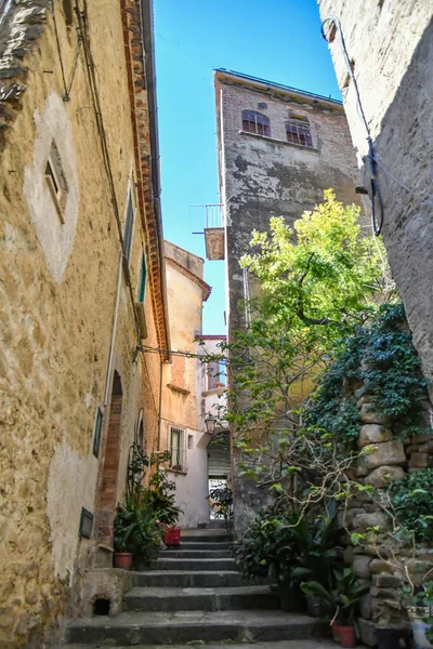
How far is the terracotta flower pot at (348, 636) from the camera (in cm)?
390.2
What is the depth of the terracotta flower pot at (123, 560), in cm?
557.0
